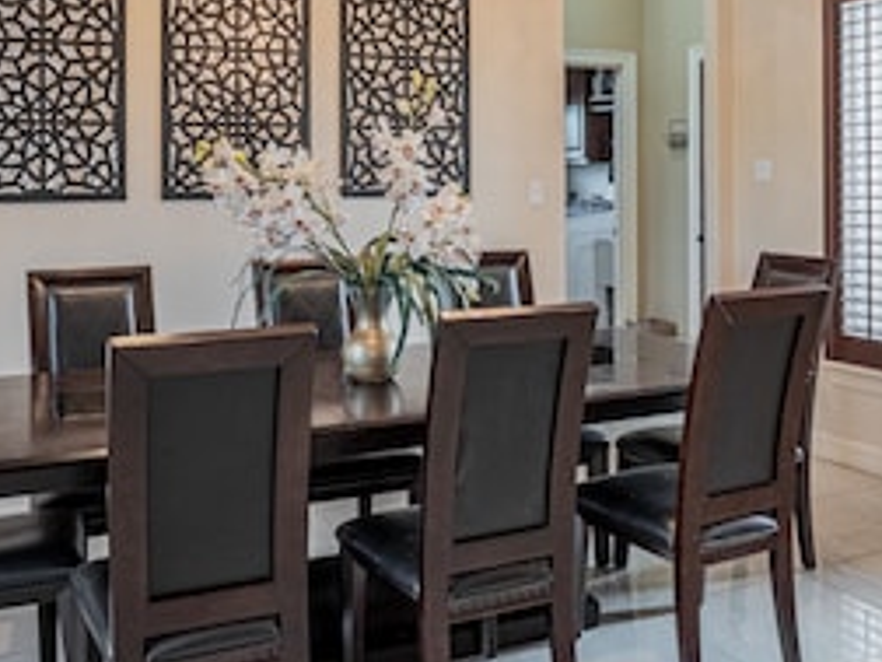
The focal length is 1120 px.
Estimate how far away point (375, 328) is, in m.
3.217
